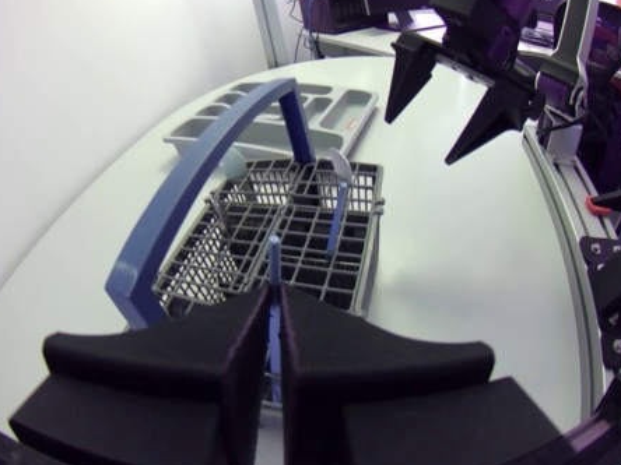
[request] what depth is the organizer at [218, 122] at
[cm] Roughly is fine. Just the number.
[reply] 16
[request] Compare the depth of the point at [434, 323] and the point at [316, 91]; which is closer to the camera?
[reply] point at [434, 323]
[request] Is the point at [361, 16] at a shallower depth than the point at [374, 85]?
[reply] no
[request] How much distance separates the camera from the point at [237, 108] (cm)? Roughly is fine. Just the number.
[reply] 17
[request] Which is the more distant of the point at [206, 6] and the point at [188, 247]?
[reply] point at [206, 6]
